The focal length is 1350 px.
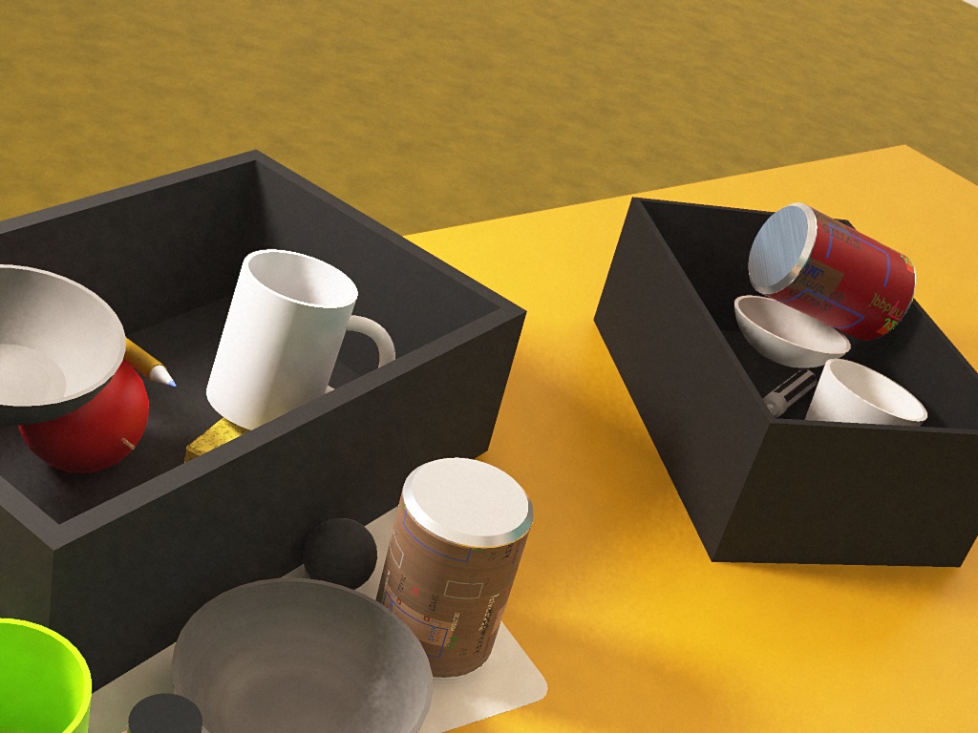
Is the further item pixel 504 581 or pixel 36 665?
pixel 504 581

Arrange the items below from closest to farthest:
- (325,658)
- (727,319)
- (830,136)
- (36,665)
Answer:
(36,665) → (325,658) → (727,319) → (830,136)

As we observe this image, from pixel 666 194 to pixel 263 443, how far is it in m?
0.78

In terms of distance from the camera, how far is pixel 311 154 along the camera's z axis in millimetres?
2771

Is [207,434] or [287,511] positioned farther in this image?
[207,434]

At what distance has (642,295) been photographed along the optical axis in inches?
41.86

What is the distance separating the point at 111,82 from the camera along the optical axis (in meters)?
2.84

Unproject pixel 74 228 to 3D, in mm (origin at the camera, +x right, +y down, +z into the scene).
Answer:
(-272, -91, 888)

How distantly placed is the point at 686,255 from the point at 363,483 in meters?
0.41

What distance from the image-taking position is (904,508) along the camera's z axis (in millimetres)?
932

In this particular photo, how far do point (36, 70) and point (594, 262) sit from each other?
1.94 meters

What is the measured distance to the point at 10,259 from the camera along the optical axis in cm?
85.6

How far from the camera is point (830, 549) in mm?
941

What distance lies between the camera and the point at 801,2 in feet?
14.91

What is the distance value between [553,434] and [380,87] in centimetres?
226.5

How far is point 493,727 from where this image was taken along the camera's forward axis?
0.76 m

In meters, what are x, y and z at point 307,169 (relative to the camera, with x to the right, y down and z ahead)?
(-0.364, -0.395, 2.709)

